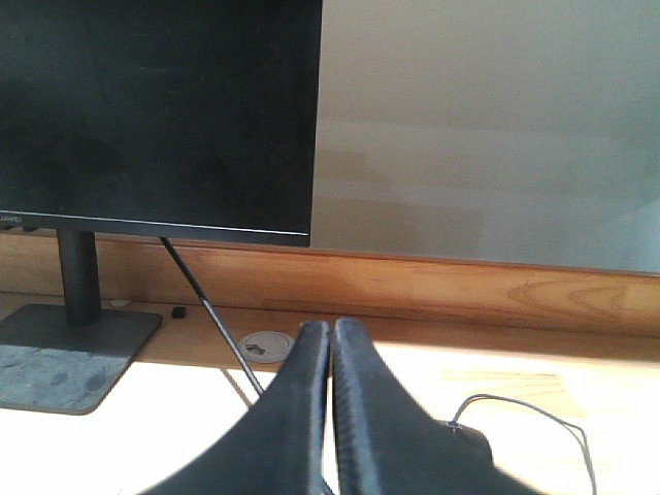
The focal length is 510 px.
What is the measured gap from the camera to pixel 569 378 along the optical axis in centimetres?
55.9

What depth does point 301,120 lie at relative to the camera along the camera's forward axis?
0.42 meters

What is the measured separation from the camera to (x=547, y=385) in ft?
1.79

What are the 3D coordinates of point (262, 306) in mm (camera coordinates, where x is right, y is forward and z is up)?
(-88, 665, -103)

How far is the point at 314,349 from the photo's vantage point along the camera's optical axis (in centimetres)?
9.9

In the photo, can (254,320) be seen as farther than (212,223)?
Yes

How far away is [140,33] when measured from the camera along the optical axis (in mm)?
409

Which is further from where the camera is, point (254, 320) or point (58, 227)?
point (254, 320)

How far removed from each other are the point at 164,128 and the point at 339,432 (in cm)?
39.3

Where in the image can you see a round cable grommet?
(266,343)

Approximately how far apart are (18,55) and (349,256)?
39.5cm

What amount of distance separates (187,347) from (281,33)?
0.35 metres

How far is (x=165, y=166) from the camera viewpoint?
0.43 metres

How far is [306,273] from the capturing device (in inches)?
25.47

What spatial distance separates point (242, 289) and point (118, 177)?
0.26 m

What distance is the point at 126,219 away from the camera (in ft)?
1.47

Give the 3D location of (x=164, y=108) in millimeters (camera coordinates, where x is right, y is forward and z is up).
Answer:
(-136, 423, 97)

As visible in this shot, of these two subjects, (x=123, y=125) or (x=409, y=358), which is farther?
(x=409, y=358)
